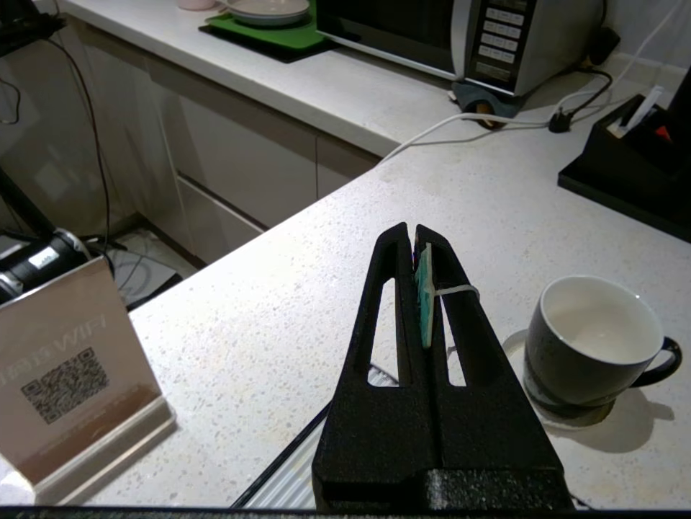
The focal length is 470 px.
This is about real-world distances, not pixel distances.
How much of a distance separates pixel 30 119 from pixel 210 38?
68.8cm

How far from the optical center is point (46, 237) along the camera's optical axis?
43.20 inches

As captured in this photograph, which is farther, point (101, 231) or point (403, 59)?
point (101, 231)

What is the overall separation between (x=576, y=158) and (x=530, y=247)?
0.20 meters

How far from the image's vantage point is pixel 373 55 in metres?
1.02

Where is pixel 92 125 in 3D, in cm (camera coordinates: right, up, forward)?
(-80.8, 42.7, 154.8)

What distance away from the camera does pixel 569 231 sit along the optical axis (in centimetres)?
58.1

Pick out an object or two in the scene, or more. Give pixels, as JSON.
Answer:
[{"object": "white string", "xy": [457, 290]}, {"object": "small green-edged paper tag", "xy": [425, 303]}]

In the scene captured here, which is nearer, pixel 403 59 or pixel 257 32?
pixel 403 59

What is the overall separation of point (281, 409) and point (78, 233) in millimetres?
1569

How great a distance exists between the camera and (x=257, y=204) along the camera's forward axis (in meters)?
1.18

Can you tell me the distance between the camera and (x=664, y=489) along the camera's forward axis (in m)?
0.35

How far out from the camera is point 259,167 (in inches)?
43.03

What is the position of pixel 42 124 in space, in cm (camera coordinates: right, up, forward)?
(-89.1, 39.7, 143.0)

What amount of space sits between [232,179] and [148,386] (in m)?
0.90

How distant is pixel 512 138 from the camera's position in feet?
2.50

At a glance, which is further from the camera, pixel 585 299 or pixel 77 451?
pixel 585 299

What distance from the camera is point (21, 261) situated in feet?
3.36
